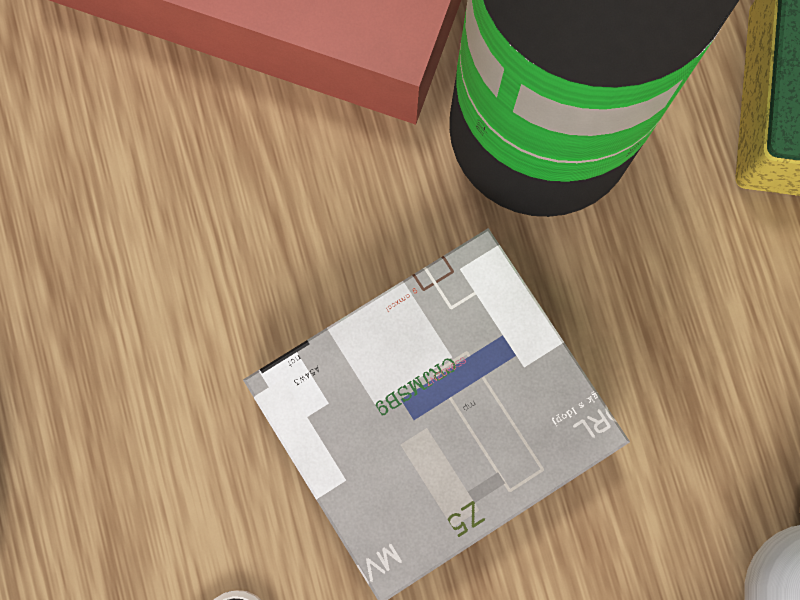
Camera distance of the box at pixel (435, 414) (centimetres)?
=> 35.1
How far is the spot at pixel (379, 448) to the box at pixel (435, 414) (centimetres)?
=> 1.8
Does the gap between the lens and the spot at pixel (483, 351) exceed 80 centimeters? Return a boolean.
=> false
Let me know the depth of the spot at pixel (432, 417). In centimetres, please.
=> 35.1
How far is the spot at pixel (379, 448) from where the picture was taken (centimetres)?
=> 34.9
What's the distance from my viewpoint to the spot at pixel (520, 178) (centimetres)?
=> 35.8
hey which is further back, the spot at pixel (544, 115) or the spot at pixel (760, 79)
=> spot at pixel (760, 79)
